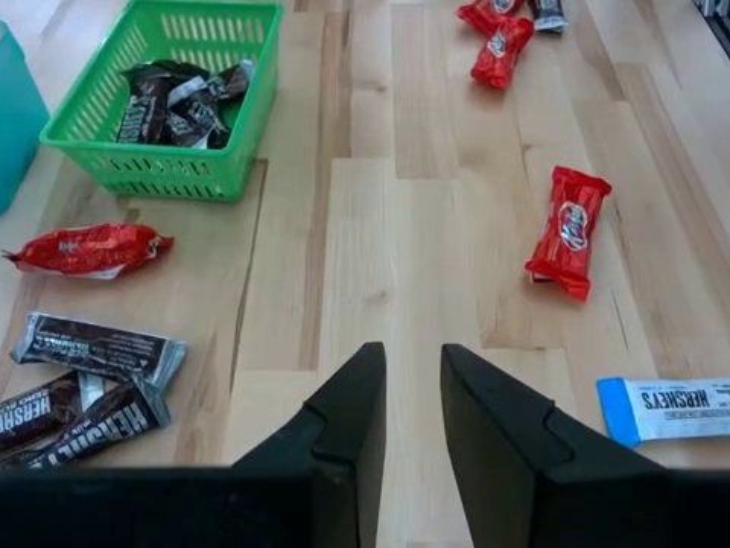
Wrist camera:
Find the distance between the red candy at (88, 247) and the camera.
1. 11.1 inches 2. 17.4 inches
1
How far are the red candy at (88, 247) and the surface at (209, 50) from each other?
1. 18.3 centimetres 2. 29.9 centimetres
1
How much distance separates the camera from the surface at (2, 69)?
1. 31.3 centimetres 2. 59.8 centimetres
1
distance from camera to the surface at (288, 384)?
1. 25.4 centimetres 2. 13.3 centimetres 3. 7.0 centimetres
1
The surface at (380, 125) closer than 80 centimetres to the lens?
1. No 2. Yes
2
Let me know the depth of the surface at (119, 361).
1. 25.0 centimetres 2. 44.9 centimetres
1
